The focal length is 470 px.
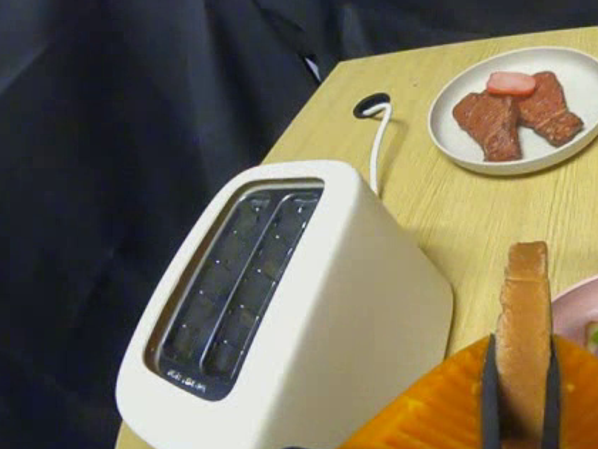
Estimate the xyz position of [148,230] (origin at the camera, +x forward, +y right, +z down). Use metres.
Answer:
(0.938, -0.319, 0.024)

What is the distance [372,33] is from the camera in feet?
2.85

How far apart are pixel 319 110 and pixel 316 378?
53.2 centimetres

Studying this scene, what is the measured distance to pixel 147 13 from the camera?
0.79 metres

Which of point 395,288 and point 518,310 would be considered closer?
point 518,310

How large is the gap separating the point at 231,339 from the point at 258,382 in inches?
1.18

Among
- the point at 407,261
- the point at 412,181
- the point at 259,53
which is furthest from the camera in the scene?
the point at 259,53

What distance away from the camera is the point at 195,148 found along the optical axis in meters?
0.95

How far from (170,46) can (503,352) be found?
0.90 metres

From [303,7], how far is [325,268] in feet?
2.75

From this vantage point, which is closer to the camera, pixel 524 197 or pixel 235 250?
pixel 235 250

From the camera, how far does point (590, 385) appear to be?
100 mm

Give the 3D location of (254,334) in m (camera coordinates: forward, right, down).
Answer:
(0.202, -0.023, 0.054)

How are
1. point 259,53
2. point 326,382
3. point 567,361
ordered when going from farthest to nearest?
point 259,53 > point 326,382 > point 567,361

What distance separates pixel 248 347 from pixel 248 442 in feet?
0.16

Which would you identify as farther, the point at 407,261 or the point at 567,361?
the point at 407,261

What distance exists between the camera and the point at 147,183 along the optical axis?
0.91 meters

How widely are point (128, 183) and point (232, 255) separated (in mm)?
719

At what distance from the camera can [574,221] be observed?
324 millimetres

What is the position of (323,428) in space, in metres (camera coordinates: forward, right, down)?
(0.196, 0.000, 0.104)

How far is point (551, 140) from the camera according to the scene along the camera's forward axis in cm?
37.1

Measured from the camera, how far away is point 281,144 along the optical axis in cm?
65.6

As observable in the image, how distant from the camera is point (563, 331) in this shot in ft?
0.85
